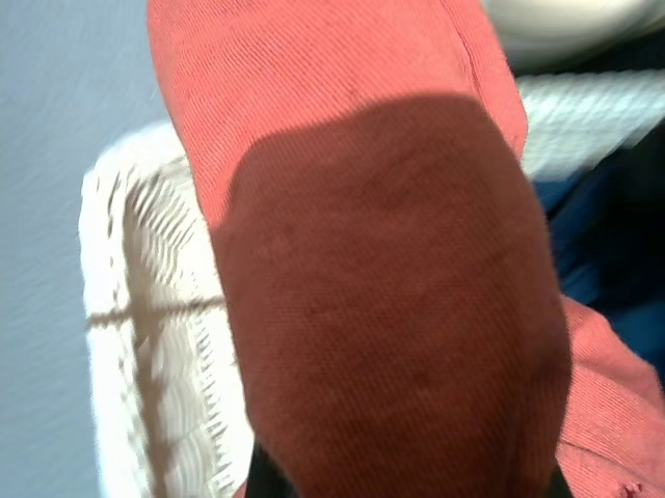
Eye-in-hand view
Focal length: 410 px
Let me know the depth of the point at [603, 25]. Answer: approximately 203 mm
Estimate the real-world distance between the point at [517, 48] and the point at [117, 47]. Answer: approximately 665 mm
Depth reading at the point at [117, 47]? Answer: approximately 660 mm
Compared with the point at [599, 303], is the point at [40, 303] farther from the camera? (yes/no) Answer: yes
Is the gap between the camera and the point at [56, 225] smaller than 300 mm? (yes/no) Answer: no
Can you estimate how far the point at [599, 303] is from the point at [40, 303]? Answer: approximately 648 mm
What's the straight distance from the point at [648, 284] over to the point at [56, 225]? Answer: approximately 684 mm
